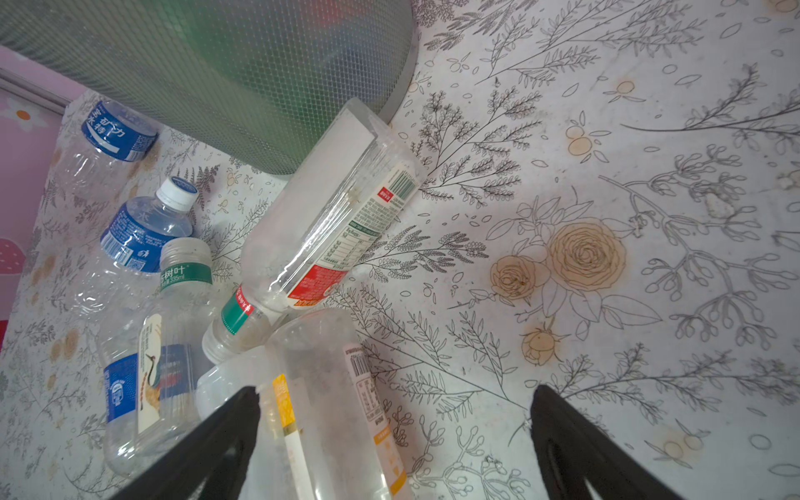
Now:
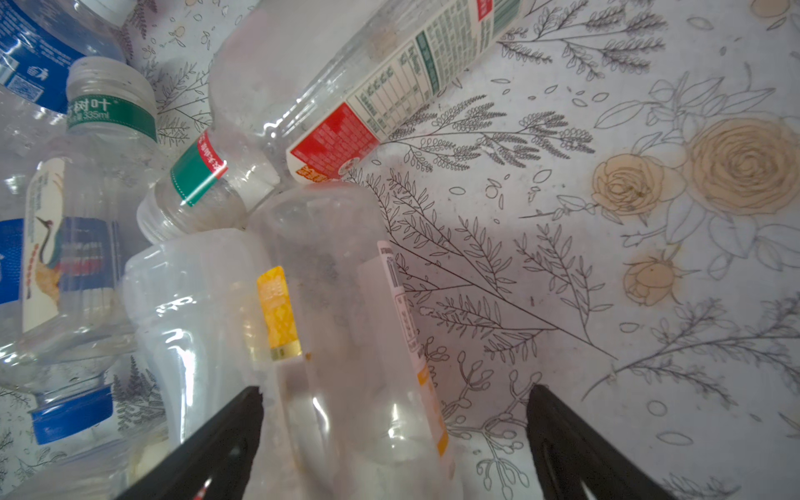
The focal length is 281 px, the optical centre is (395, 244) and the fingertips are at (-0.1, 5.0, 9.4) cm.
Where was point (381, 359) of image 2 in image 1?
[351, 429]
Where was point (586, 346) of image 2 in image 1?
[505, 402]
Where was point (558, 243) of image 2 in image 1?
[474, 325]
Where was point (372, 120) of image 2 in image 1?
[336, 265]
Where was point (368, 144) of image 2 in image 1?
[339, 275]
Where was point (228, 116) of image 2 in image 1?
[252, 279]
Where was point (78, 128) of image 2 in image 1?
[167, 289]
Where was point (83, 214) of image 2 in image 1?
[172, 343]
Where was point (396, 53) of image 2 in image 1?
[339, 234]
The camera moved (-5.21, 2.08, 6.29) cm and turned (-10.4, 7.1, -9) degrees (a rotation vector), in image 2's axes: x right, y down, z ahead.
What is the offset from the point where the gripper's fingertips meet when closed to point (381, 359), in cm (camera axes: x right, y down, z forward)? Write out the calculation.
In image 1: (351, 429)
Lens distortion: small
Corrected for the turn = (351, 429) rotated by (10.4, -7.1, 9) degrees = (297, 357)
Shift in x = 297 - 381 = -84 px
Pixels from centre = 297 - 395 = -98 px
Depth = (focal length × move right - pixels from centre × move ahead) / shift = (281 × (-5.21) - (-98) × 6.29) / (-84) = (-1464.01 - (-616.42)) / (-84) = -847.59 / (-84) = 10.1 cm
Right of the camera ≈ -0.5 cm
Down from the camera ≈ 3.9 cm
From the fingertips = (right, down, depth) - fingertips = (-0.5, 3.9, 10.1) - (-0.1, 5.0, 9.4) = (-0.4, -1.1, 0.7) cm
Between the fingers? maybe
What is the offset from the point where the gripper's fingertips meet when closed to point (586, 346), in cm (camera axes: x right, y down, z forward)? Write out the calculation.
In image 1: (505, 402)
Lens distortion: small
Corrected for the turn = (505, 402) rotated by (10.4, -7.1, 9) degrees = (440, 347)
Shift in x = 440 - 586 = -146 px
Pixels from centre = 440 - 395 = 45 px
Depth = (focal length × move right - pixels from centre × move ahead) / shift = (281 × (-5.21) - 45 × 6.29) / (-146) = (-1464.01 - 283.05) / (-146) = -1747.06 / (-146) = 12.0 cm
Right of the camera ≈ 8.2 cm
Down from the camera ≈ 4.1 cm
From the fingertips = (right, down, depth) - fingertips = (8.2, 4.1, 12.0) - (-0.1, 5.0, 9.4) = (8.3, -0.9, 2.6) cm
Between the fingers? no
